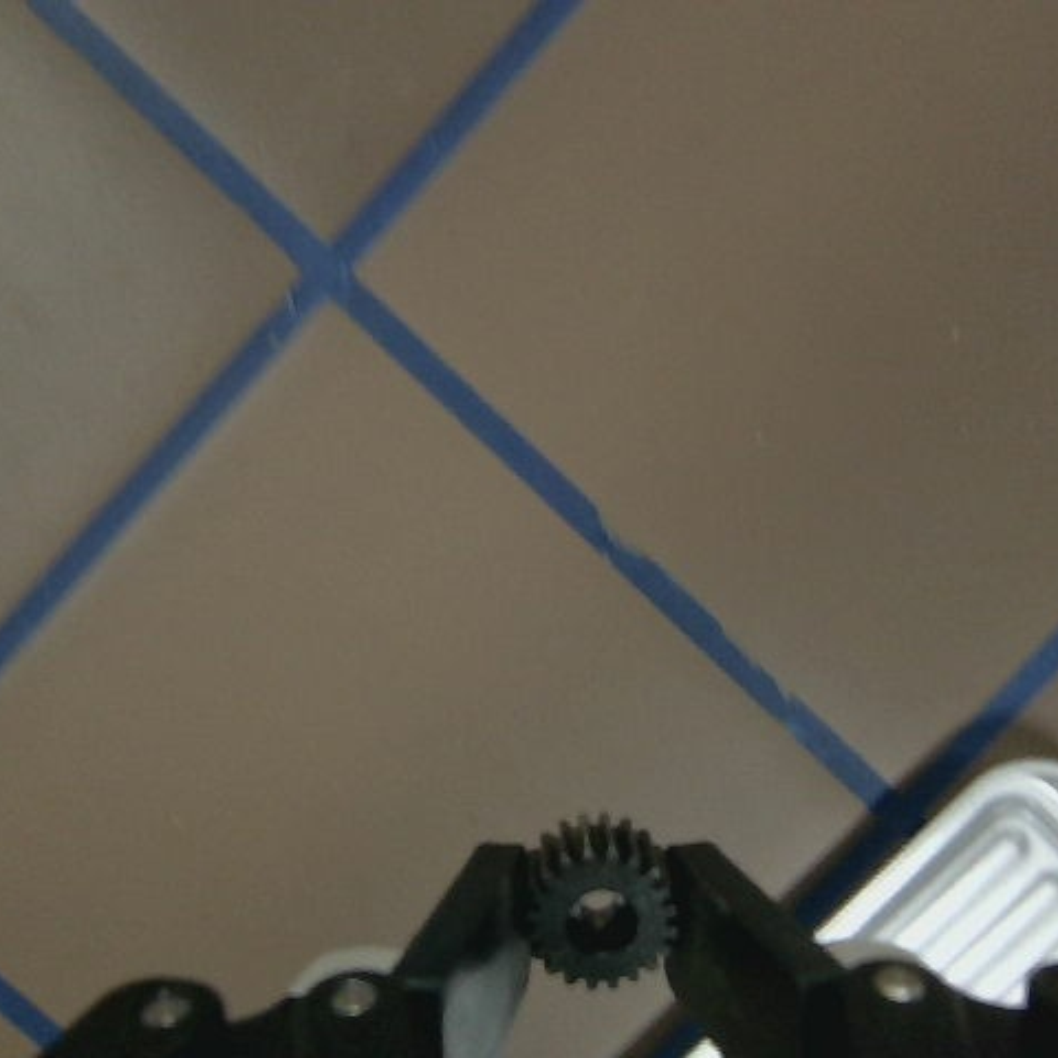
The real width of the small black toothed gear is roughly 2 centimetres.
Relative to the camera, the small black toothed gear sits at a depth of 14 centimetres.
